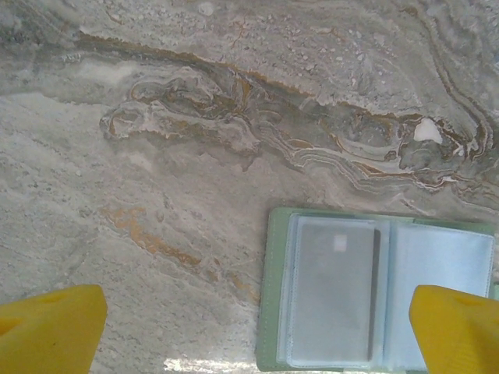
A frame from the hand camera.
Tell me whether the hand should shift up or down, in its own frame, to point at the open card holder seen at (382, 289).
Go down.

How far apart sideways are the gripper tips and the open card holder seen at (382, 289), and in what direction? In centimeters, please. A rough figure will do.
About 8 cm right, I think.

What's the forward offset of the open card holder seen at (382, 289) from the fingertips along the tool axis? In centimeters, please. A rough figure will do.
It's 8 cm.

